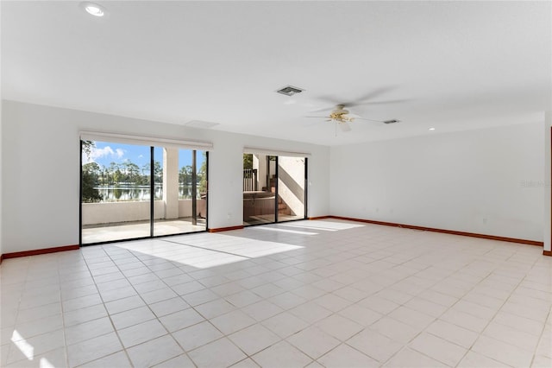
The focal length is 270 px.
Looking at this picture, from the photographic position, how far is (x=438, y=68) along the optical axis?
2934 mm

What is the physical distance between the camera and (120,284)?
3221 millimetres

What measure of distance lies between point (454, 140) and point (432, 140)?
472 mm

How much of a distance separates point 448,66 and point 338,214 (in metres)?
6.50

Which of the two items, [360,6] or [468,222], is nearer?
[360,6]

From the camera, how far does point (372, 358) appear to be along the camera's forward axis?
74.9 inches

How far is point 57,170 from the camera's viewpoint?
4578mm

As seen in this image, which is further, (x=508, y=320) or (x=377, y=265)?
(x=377, y=265)

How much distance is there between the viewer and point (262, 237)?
5898mm

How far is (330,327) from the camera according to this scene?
2295mm

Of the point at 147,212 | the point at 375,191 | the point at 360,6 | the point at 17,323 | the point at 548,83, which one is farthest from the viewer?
the point at 375,191

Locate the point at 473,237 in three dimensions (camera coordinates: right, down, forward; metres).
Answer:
(4.49, 1.20, 6.02)

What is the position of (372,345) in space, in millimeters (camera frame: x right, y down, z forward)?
(742, 1248, 2049)

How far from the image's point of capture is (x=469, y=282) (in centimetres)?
335

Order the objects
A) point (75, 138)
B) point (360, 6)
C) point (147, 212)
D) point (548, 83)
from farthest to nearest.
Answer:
1. point (147, 212)
2. point (75, 138)
3. point (548, 83)
4. point (360, 6)

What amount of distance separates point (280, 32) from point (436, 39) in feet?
4.53

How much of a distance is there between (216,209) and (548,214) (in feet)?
21.3

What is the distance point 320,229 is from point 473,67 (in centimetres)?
488

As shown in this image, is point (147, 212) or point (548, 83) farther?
point (147, 212)

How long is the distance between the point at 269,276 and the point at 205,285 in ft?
2.73

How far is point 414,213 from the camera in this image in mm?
7066

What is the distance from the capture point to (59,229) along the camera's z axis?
15.0ft

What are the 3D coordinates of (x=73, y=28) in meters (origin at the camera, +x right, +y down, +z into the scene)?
(-1.67, -1.28, 2.19)
